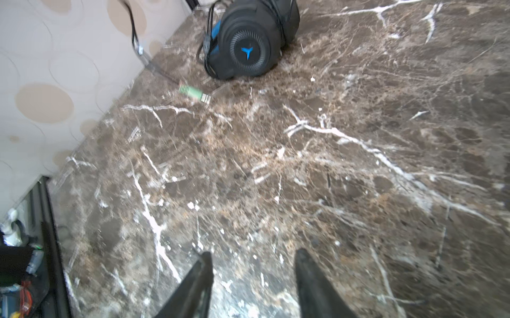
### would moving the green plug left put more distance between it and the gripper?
yes

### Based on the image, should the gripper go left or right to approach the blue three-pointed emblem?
left

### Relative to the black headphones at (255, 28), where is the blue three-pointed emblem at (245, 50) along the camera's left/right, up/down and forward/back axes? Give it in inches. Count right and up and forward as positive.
[-0.6, -0.7, 0.8]

